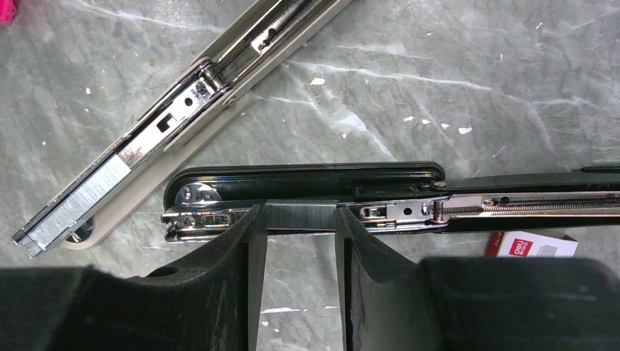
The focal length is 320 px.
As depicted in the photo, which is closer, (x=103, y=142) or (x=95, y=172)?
(x=95, y=172)

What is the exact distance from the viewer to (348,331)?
100 mm

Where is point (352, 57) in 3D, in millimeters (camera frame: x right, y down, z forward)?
(19, -61, 165)

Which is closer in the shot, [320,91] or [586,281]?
[586,281]

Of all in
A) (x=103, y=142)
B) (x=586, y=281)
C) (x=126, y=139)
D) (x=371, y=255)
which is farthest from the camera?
(x=103, y=142)

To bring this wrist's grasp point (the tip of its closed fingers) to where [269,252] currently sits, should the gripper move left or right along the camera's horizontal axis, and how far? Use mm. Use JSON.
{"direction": "left", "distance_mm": 23}

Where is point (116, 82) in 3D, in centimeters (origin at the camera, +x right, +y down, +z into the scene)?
(-11.2, -5.1, 17.6)

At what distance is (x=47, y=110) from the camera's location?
18.3cm

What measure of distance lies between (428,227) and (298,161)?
0.077 m

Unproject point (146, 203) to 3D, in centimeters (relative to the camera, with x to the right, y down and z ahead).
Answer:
(-10.3, 1.8, 19.3)

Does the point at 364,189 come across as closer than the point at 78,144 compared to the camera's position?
Yes

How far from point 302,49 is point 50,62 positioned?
0.468 feet

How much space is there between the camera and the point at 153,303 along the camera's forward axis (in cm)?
4.7

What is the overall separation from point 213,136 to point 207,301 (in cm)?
12.5

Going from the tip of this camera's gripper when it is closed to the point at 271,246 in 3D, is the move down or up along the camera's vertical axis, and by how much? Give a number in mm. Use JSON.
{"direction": "down", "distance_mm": 25}

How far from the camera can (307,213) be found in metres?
0.149

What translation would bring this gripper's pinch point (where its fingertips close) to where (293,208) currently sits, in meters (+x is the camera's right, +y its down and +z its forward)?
(-0.005, -0.003, 0.000)

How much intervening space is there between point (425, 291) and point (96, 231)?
8.42 inches

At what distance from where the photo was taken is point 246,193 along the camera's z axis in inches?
6.97

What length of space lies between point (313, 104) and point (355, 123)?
2.5 centimetres

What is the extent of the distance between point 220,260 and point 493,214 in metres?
0.130

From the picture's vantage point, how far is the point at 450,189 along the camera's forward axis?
0.151 metres

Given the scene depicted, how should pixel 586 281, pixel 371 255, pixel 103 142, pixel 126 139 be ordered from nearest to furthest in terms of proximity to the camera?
pixel 586 281 → pixel 371 255 → pixel 126 139 → pixel 103 142

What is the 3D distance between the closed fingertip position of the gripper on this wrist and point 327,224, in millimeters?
12

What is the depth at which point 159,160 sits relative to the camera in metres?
0.181

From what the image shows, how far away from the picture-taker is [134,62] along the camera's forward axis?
17.3 cm

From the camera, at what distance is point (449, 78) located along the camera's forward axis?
16.4cm
